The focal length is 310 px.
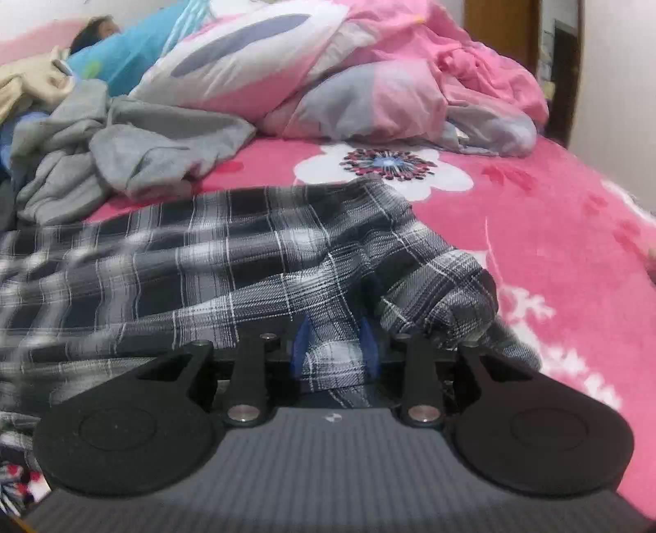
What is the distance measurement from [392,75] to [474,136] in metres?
0.184

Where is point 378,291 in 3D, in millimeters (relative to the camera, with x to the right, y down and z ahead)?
(22, 18, 148)

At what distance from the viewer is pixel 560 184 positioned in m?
0.430

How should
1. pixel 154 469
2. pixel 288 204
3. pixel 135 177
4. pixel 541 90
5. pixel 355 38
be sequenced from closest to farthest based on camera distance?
pixel 154 469, pixel 288 204, pixel 135 177, pixel 355 38, pixel 541 90

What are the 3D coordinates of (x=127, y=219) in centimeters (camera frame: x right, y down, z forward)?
(-18.2, -3.0, 22.4)

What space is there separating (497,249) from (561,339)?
0.111 metres

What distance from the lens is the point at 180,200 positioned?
238mm

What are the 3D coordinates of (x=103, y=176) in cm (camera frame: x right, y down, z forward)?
(-29.0, -9.7, 29.7)

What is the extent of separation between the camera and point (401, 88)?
1.369ft

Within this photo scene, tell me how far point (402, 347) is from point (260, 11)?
604 mm

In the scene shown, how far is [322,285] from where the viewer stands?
163 millimetres

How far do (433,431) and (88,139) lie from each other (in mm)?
478

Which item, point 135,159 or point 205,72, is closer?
point 135,159

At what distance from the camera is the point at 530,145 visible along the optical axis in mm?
526

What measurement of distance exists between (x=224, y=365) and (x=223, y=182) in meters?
0.330

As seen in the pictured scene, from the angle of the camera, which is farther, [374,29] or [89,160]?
[374,29]

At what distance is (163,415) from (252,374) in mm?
26

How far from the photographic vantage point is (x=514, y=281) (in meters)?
0.207

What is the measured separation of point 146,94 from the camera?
1.235 feet

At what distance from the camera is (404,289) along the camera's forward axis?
142mm

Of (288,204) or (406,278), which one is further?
(288,204)

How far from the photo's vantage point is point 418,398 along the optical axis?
60 millimetres

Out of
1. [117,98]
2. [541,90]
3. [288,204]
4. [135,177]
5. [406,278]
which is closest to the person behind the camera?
[406,278]
